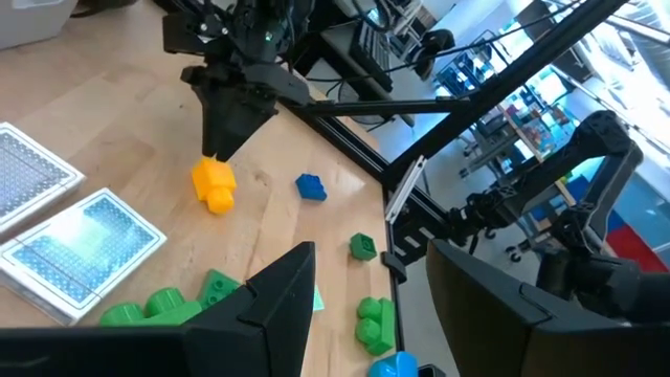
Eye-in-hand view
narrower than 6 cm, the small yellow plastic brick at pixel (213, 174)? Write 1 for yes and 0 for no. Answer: 1
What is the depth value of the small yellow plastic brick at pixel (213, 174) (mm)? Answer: approximately 356 mm
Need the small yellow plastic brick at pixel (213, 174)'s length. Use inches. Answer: approximately 2.4 in
